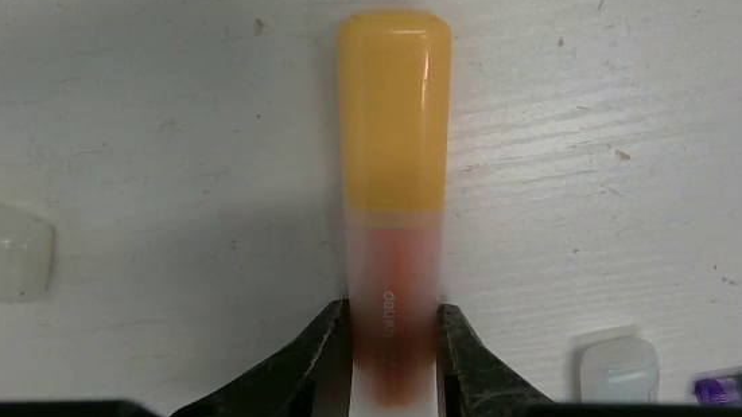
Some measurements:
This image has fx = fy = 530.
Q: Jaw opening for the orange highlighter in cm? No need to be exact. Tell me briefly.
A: Something like 2 cm.
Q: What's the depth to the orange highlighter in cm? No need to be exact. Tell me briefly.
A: I'd say 11 cm.
